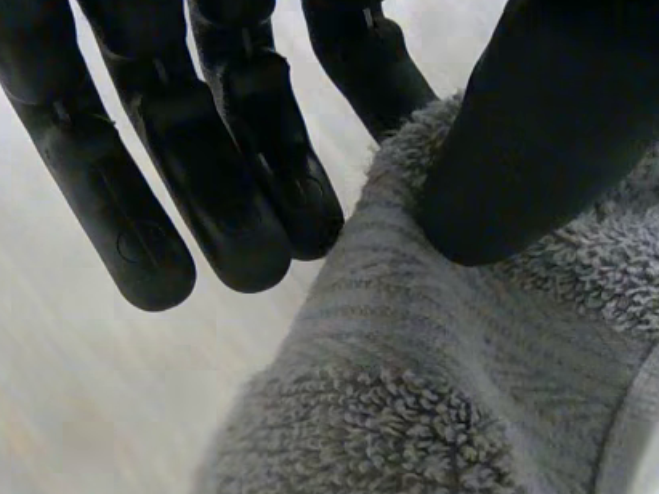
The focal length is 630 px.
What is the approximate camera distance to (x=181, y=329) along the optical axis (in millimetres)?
600

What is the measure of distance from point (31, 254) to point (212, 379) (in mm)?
210

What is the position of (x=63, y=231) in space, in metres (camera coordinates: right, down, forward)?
(-0.258, -0.014, 0.607)

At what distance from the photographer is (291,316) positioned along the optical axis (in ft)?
2.052

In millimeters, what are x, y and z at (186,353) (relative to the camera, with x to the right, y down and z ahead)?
(-136, 103, 594)

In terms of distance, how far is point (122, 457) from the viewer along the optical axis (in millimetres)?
556

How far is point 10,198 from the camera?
60.7cm

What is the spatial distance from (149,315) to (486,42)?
500mm

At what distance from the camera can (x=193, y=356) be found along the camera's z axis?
1.951 ft

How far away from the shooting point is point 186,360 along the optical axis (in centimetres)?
59.2

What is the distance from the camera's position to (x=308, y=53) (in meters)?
0.716

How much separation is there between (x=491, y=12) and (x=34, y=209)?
22.20 inches

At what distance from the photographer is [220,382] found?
592mm

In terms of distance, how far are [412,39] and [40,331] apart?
51.1cm
